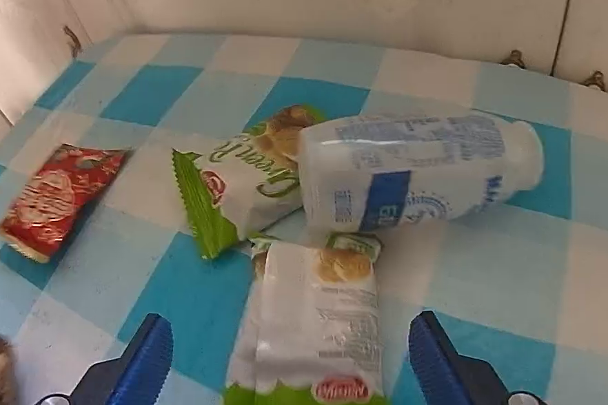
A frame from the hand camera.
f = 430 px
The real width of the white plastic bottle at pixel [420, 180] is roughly 0.037 meters.
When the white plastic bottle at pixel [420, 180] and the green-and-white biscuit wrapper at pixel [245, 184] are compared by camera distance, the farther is the green-and-white biscuit wrapper.
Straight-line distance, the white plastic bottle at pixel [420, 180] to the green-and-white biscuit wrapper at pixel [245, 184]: 0.073 meters.
